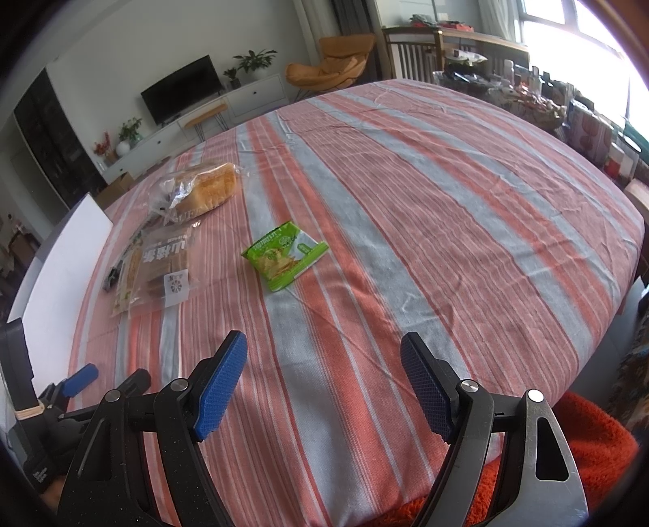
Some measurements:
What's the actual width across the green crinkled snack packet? 0.052 m
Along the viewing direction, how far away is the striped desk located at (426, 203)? 0.216 m
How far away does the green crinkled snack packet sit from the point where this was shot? 0.200 m
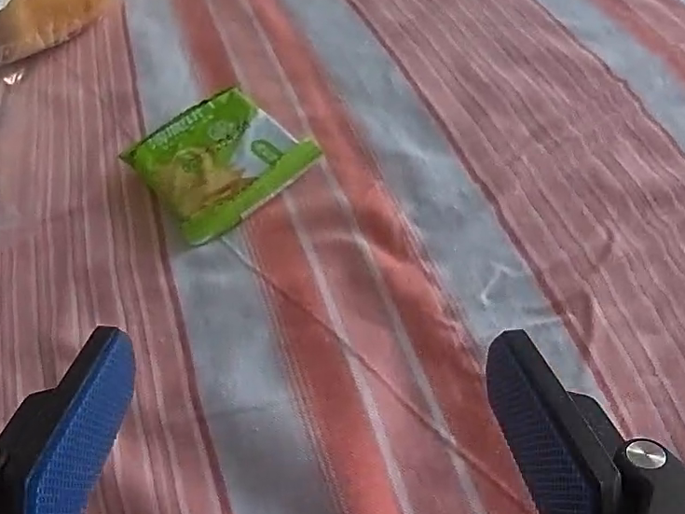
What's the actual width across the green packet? 0.054 m
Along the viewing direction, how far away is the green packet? 0.210 m
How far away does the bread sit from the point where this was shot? 0.261 m
